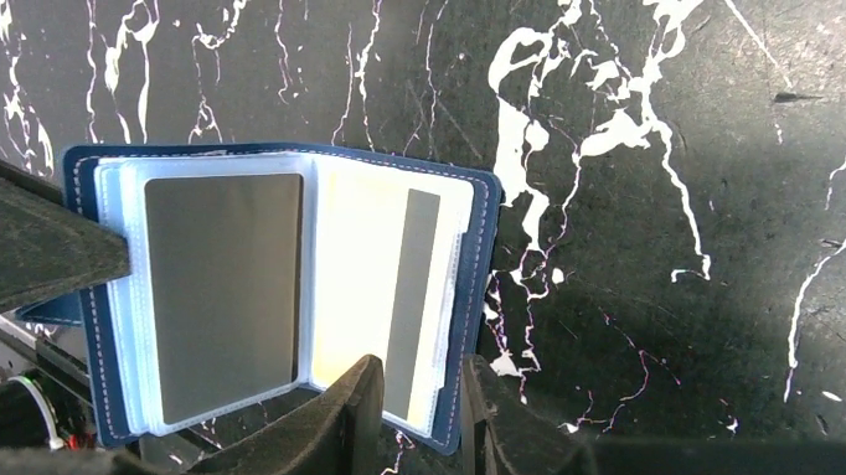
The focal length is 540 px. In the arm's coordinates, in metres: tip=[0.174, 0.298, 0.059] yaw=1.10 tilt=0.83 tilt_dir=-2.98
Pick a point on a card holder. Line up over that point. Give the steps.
Card holder: at (311, 248)
Going straight down, the gripper lands at: (492, 327)
Gap right in the image ≈ -0.069 m
Gap up in the image ≈ 0.025 m
Image right, in the arm's axes = (cos(yaw), sin(yaw)) = (cos(1.10), sin(1.10)) = (0.454, 0.891)
Image up, in the arm's axes = (-sin(yaw), cos(yaw)) = (-0.891, 0.454)
Move = gap right * image right + gap up * image up = -0.069 * (0.454, 0.891) + 0.025 * (-0.891, 0.454) = (-0.054, -0.050) m
Target = tip + move = (0.174, 0.298) + (-0.054, -0.050) = (0.120, 0.248) m
Distance to move = sqrt((-0.054)^2 + (-0.050)^2) = 0.074 m
Lined up already (within 0.02 m)? 0.074 >= 0.02, so no
